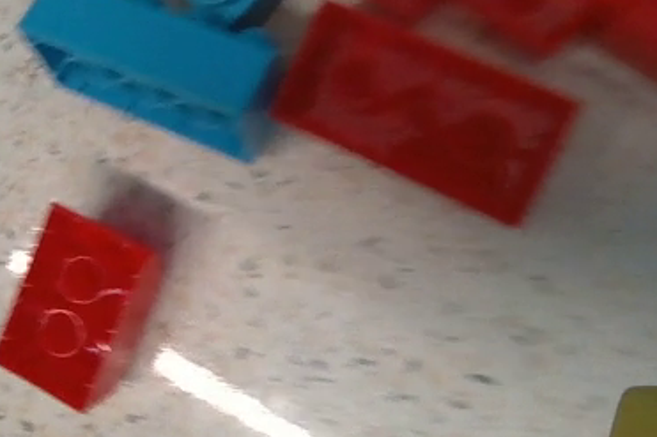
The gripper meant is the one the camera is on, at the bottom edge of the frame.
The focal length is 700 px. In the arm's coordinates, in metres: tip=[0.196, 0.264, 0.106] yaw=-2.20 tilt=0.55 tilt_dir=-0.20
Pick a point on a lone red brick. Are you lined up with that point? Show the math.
Lone red brick: pixel (78, 305)
Where the gripper would land: (353, 307)
Error right in the picture ~ -0.068 m
Error up in the picture ~ 0.002 m
Picture right, in the arm's axes = (cos(yaw), sin(yaw)) = (cos(-2.20), sin(-2.20)) = (-0.589, -0.808)
Picture up, in the arm's axes = (-sin(yaw), cos(yaw)) = (0.808, -0.589)
Move = error right * picture right + error up * picture up = -0.068 * (-0.589, -0.808) + 0.002 * (0.808, -0.589) = (0.042, 0.054) m
New position = tip + move = (0.196, 0.264) + (0.042, 0.054) = (0.238, 0.318) m
Length of the move = sqrt(0.042**2 + 0.054**2) = 0.068 m
Lined up (within 0.02 m)? 0.068 >= 0.02, so no
